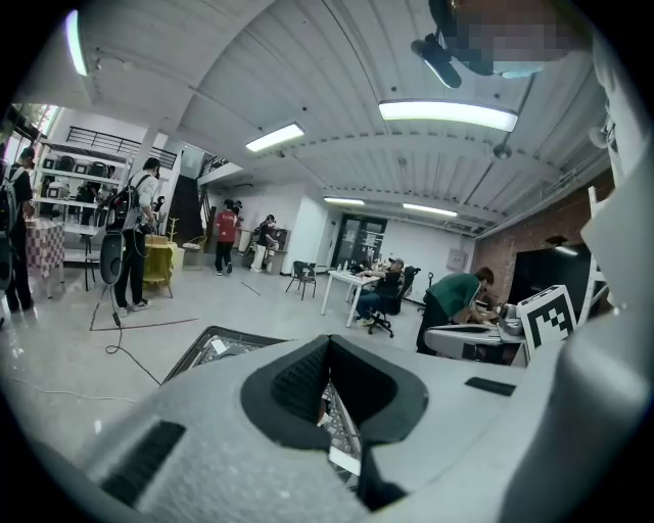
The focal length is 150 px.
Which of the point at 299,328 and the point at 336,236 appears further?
the point at 336,236

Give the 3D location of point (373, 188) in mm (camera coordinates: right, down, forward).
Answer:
(1176, -1888, 3677)

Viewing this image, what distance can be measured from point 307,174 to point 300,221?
1.30 m

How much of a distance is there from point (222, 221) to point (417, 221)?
5.17m

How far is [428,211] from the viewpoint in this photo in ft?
12.10

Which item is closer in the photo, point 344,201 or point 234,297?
point 234,297

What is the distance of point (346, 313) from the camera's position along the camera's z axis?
281.4cm

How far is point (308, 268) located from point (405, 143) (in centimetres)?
285.2

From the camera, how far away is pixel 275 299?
2.63 metres

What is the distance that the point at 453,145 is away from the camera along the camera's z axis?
1.34 meters

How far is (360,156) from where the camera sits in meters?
2.51

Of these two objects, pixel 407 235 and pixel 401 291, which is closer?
pixel 401 291

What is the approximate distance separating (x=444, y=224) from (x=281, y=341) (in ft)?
16.75

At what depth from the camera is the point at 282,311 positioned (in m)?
2.31

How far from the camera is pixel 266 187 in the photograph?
4.67 meters

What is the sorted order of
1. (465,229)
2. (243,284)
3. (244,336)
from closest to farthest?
(244,336) < (243,284) < (465,229)

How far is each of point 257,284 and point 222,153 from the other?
320.0cm

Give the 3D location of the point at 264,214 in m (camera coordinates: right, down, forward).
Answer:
(-2.044, -1.536, 4.652)

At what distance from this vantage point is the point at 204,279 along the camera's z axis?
2.48 metres

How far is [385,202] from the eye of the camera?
413.4cm

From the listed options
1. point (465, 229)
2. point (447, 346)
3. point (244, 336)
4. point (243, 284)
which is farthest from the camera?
point (465, 229)

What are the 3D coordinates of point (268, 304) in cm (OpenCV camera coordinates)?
(-96.6, 70.5, 237.1)

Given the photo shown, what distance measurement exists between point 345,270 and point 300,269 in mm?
946
